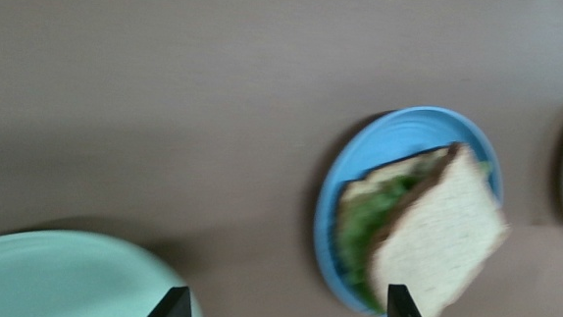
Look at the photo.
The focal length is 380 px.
[request] What's the approach-axis offset to the bread slice at (436, 240) from the fingertips?
[reply] 0.155 m
[request] Estimate how much forward motion is left before the fingertips draw level with the blue plate at (408, 131).
[reply] 0.191 m
[request] State the lateral offset of the blue plate at (408, 131) with respect to the gripper tips.
[reply] right by 0.096 m
[request] The bread slice at (436, 240) is on the left or the right of the end effector?
[reply] right
